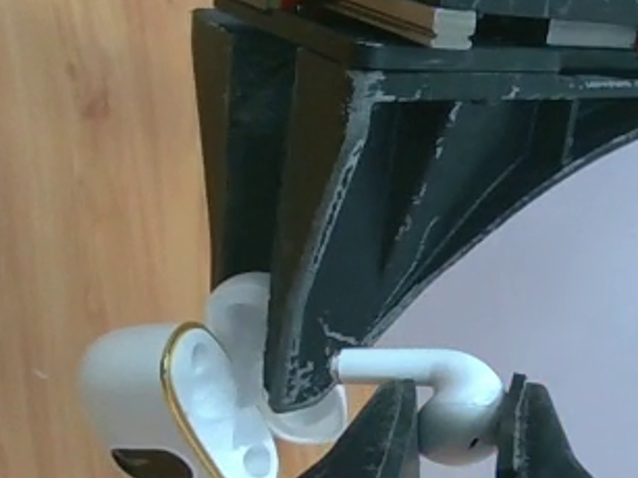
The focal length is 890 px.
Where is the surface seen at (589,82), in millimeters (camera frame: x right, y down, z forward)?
(58, -34, 186)

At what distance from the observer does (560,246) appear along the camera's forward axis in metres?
0.582

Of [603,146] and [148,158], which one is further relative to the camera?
[148,158]

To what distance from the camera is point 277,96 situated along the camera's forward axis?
0.665 feet

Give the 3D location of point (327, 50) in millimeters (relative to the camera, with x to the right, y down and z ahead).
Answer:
(2, -33, 163)

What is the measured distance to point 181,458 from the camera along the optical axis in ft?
0.657

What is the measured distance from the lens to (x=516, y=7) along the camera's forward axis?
161mm

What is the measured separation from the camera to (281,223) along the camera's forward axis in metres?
0.184

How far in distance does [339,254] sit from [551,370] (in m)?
0.422

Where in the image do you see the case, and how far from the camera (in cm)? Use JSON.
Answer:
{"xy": [156, 410], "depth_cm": 19.4}

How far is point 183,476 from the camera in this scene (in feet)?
0.673

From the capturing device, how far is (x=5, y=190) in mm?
410

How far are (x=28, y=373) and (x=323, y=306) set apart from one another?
23.5 centimetres

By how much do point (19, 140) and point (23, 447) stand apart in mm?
137

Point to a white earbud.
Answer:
[460,422]

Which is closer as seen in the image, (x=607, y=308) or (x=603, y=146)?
(x=603, y=146)

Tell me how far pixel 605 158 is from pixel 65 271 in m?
0.340

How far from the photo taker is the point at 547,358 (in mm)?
576
